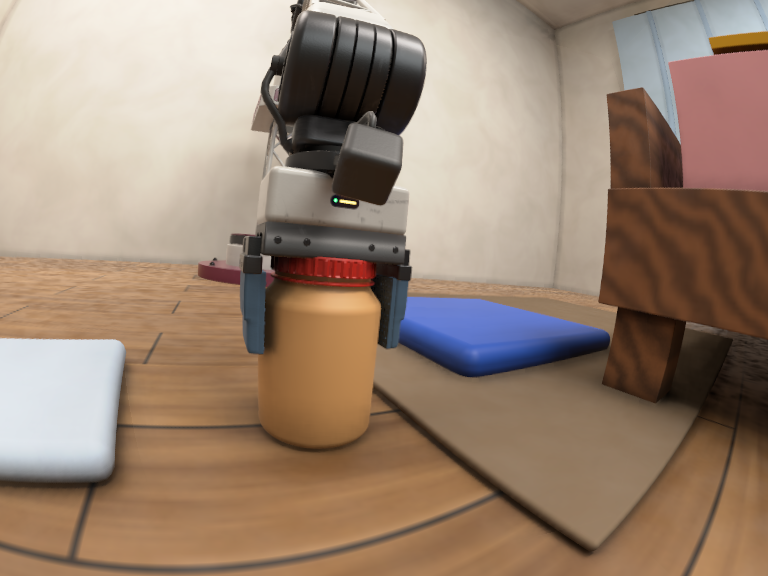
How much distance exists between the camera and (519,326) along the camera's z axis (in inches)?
20.20

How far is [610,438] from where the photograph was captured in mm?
217

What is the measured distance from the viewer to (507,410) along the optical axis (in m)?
0.278

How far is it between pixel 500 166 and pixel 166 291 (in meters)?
2.338

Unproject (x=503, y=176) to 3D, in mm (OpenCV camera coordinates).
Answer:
(908, -847, 2351)

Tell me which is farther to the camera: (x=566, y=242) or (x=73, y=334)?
(x=566, y=242)

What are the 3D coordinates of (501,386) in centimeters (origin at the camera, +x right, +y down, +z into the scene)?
(12.7, 10.7, 33.9)

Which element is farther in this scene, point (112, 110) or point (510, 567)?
point (112, 110)

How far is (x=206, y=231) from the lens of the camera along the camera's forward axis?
1.492m

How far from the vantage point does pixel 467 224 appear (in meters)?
2.239

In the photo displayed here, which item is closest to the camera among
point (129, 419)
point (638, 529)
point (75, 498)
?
point (75, 498)

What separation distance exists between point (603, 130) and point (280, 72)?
311.7cm

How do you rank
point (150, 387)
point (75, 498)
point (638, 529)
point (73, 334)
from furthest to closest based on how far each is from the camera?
1. point (73, 334)
2. point (150, 387)
3. point (638, 529)
4. point (75, 498)

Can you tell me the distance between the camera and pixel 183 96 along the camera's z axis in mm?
1305

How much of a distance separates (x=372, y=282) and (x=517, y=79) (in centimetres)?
296.4

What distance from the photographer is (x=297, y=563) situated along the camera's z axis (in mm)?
112

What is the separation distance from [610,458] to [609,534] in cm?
8.6

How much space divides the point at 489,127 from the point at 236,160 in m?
1.783

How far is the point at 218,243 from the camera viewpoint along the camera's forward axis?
152.9 cm

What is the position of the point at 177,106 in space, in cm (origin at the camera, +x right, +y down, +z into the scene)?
(-104.3, -91.7, 130.2)

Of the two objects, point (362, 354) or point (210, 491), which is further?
point (362, 354)

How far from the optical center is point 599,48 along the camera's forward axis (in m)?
2.130

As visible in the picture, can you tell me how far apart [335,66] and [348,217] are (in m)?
0.097
